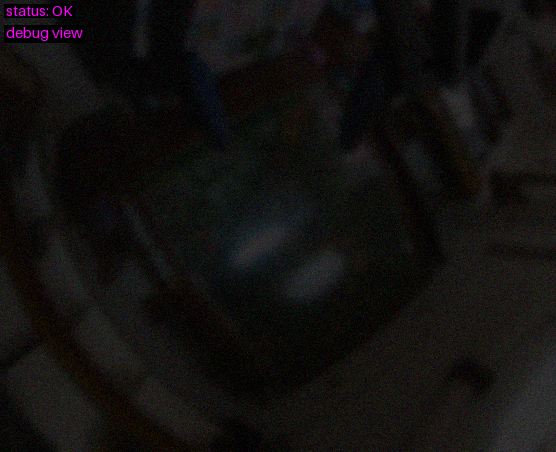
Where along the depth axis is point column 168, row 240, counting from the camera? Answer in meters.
1.58 metres
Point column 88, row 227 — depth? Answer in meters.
1.27 metres
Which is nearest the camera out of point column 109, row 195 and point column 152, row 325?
point column 109, row 195
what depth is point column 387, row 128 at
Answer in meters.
1.75 metres
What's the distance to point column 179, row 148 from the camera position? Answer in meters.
1.45 metres
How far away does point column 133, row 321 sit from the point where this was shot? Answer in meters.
1.45 metres
